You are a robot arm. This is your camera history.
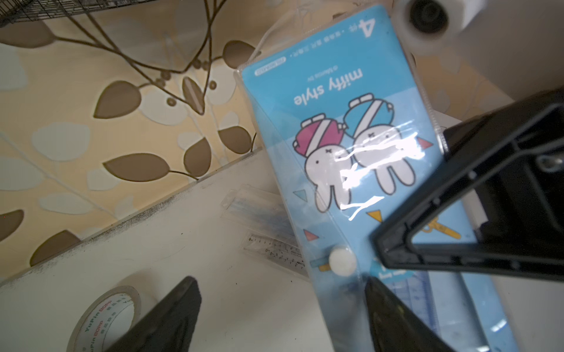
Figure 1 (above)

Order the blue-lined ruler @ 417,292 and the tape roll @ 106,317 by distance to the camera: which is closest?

The blue-lined ruler

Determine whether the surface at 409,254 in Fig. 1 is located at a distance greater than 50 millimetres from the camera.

Yes

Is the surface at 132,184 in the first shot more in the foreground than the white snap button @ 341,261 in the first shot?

No

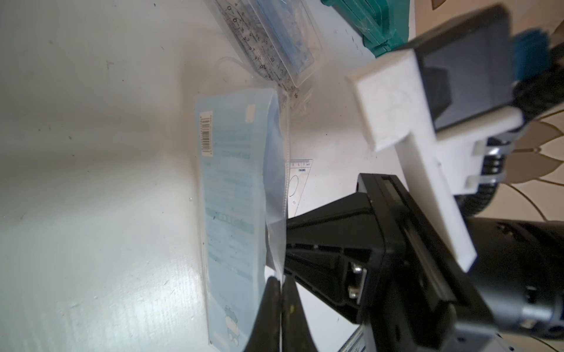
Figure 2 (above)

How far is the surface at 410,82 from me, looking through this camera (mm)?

80 millimetres

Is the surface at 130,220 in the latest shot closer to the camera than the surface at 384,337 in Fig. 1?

No

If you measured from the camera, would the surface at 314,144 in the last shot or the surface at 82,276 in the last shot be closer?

The surface at 82,276 in the last shot

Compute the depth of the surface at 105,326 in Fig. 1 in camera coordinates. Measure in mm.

302 millimetres

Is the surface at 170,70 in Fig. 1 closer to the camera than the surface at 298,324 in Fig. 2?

No

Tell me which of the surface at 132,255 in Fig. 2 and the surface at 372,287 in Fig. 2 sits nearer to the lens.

The surface at 372,287 in Fig. 2

